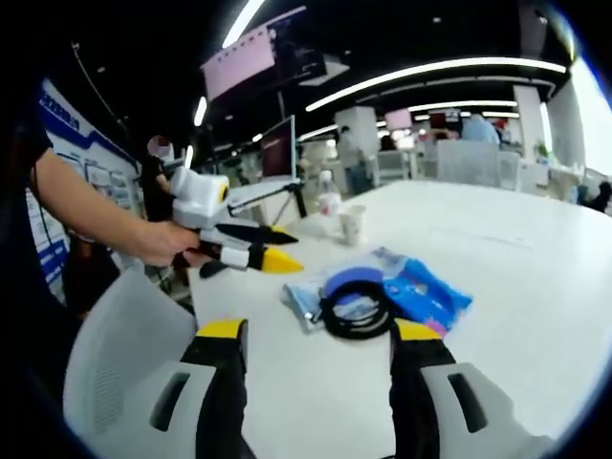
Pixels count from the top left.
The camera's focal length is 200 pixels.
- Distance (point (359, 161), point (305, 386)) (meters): 3.770
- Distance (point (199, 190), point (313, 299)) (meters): 0.233
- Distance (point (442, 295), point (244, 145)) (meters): 5.578
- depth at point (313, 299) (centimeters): 31.5
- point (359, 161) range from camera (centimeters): 353.6
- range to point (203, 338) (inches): 3.0
